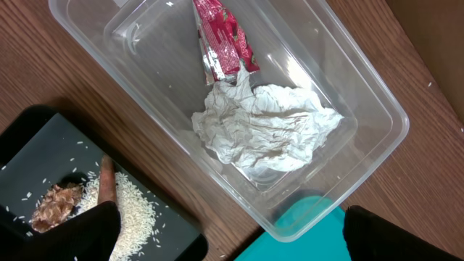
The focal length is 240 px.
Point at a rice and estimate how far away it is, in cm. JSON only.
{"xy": [134, 210], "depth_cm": 31.7}
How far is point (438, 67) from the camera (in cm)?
33.6
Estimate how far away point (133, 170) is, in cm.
31.4
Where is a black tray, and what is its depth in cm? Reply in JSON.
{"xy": [43, 145], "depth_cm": 29.2}
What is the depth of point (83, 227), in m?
0.073
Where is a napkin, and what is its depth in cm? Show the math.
Pixel: (264, 134)
Opposite edges: (213, 86), (311, 160)
Size in pixels = √((311 − 213)² + (160 − 86)²) = 123 px
Actual size ≈ 15.6 cm
Depth = focal length × actual size ÷ size in pixels = 240 × 15.6 ÷ 123 = 30.4 cm
